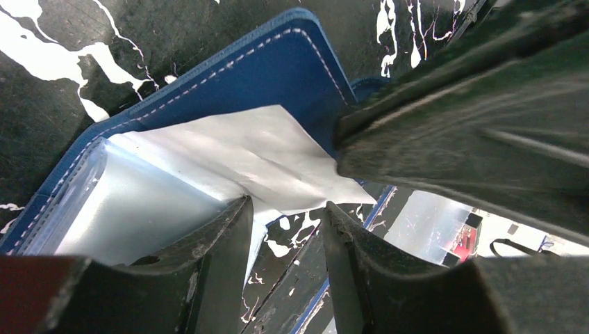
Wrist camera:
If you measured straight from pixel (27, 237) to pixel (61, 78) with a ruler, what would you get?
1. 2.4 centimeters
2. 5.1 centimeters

2

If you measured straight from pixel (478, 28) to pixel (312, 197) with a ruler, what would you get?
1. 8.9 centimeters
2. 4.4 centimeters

1

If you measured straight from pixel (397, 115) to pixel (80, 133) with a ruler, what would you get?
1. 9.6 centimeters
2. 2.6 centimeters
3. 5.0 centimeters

1

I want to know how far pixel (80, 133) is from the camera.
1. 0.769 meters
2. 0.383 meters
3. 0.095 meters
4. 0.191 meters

3

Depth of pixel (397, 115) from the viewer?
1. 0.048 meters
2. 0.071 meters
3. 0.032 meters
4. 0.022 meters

2

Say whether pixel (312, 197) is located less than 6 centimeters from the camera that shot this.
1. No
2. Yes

1

